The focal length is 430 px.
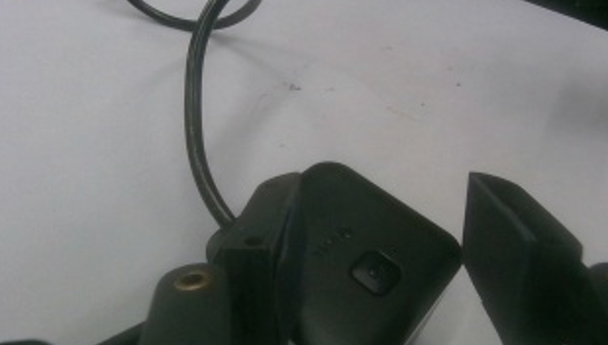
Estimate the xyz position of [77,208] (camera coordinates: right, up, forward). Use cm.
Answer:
(-9.9, -1.6, 19.7)

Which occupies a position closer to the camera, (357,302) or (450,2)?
(357,302)

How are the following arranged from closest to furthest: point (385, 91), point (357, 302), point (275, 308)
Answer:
point (275, 308)
point (357, 302)
point (385, 91)

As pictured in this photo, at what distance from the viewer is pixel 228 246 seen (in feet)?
0.240

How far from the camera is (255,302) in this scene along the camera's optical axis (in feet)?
0.239

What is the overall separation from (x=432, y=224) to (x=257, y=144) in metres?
0.130

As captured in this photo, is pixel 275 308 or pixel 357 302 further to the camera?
pixel 357 302

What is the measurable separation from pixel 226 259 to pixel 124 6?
12.57 inches

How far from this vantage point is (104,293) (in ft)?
0.556

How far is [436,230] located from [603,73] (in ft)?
1.084

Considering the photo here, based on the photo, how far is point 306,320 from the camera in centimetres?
10.5

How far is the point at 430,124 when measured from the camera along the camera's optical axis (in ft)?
0.888

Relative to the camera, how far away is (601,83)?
338 mm

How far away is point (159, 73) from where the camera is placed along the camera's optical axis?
27.7 centimetres

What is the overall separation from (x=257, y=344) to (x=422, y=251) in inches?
2.57

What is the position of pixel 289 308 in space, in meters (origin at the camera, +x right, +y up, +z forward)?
(-0.003, -0.026, 0.081)

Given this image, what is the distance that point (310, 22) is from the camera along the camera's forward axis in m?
0.354

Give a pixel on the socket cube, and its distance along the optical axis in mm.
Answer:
(359,279), 114 mm
